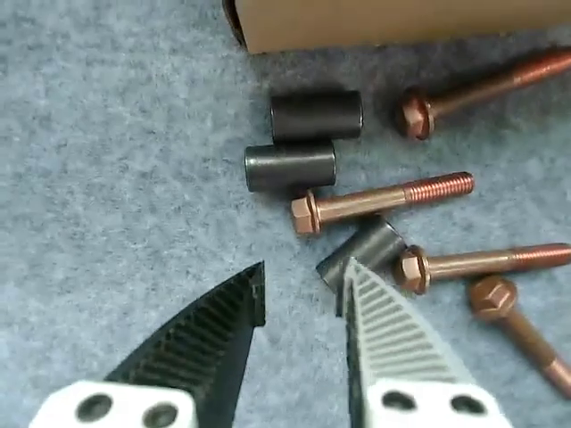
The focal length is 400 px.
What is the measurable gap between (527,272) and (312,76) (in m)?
0.12

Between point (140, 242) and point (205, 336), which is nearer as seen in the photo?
point (205, 336)

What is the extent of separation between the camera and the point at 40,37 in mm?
147

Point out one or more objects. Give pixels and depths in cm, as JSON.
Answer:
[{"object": "nearer-box sleeve", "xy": [318, 117], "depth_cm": 14.3}, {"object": "short black cylindrical metal sleeve", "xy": [368, 250], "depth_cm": 15.1}, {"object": "copper-coloured threaded bolt", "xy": [485, 262], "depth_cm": 16.0}]

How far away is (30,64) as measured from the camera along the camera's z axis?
0.15 meters

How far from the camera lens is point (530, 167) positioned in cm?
16.3

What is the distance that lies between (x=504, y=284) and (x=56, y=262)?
0.18 m

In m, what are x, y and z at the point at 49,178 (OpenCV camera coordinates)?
(-0.089, -0.011, 0.157)

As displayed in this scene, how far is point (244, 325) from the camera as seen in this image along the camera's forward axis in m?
0.11

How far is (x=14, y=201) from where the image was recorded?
158mm

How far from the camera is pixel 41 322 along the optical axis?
6.57 inches

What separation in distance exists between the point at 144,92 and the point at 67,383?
125mm

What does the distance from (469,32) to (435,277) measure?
9.1 cm

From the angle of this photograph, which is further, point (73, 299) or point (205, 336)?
point (73, 299)

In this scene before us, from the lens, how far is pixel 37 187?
0.517ft

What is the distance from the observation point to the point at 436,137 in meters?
0.16

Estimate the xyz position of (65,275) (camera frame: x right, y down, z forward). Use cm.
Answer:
(-8.6, 2.7, 16.4)
